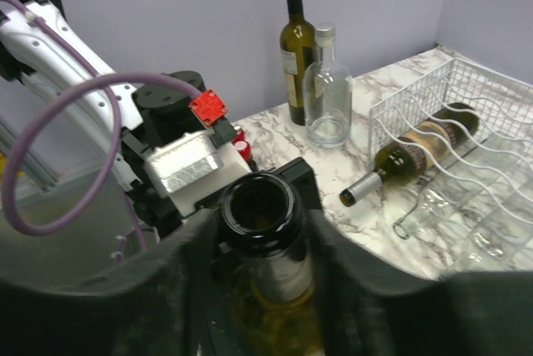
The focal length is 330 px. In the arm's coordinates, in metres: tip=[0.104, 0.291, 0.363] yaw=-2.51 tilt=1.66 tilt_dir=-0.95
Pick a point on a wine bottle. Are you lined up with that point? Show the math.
Wine bottle: at (262, 213)
Going straight down, the gripper lands at: (263, 216)
Offset right in the image ≈ 0.002 m
Offset up in the image ≈ -0.009 m
Image right, in the arm's axes = (cos(yaw), sin(yaw)) = (cos(-2.51), sin(-2.51)) = (-0.807, -0.590)
Image up, in the arm's axes = (-sin(yaw), cos(yaw)) = (0.590, -0.807)
Move = offset right × image right + offset up × image up = 0.002 × (-0.807, -0.590) + (-0.009) × (0.590, -0.807) = (-0.007, 0.006) m
Goal = tip + move = (0.104, 0.291) + (-0.007, 0.006) = (0.097, 0.297) m
Length of the move = √((-0.007)² + 0.006²) = 0.009 m
Lined up (within 0.02 m)? 0.009 < 0.02, so yes
